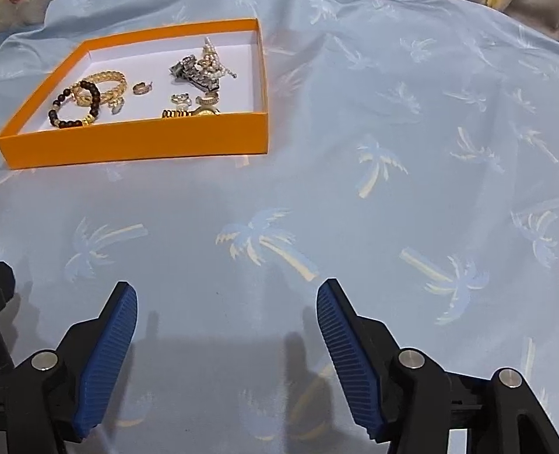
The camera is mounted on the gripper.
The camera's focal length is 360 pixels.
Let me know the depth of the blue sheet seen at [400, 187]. 0.212 meters
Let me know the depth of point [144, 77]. 0.317 meters
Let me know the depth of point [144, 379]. 0.131 meters
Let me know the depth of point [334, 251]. 0.179 meters
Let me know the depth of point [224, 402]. 0.127 meters
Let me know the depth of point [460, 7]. 0.415 meters
